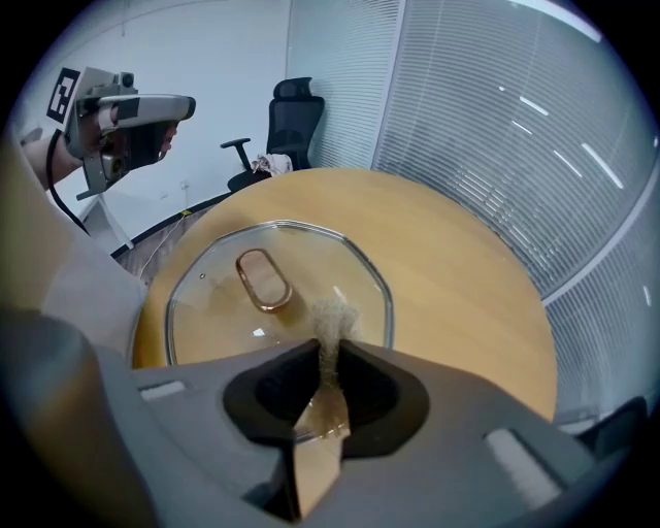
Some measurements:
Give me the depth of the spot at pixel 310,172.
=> Roughly 47.0 centimeters
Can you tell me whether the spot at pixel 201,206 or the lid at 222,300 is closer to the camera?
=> The lid at 222,300
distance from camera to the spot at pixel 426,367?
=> Roughly 5.8 centimeters
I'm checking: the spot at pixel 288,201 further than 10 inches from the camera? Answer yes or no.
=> Yes
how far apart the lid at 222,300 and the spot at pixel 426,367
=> Roughly 22.4 centimeters
